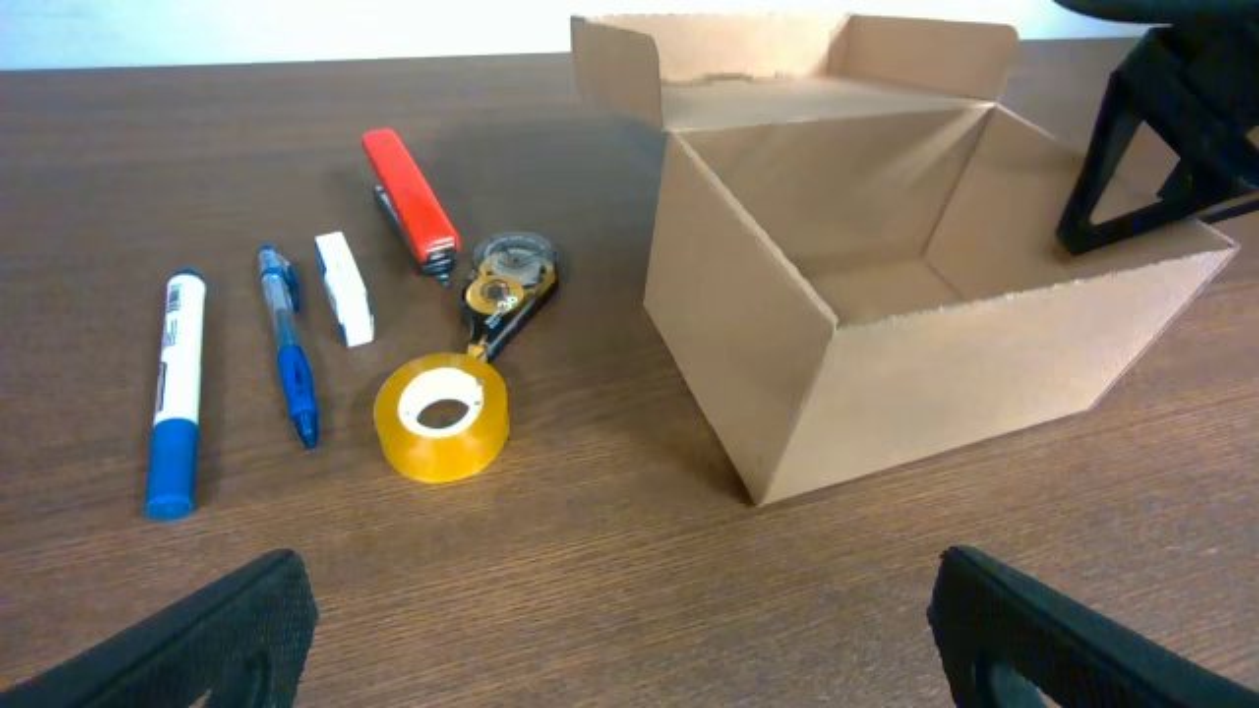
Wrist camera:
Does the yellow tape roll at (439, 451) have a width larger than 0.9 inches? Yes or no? Yes
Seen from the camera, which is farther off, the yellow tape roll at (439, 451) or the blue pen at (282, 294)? blue pen
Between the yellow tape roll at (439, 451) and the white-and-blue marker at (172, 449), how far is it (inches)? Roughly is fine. 4
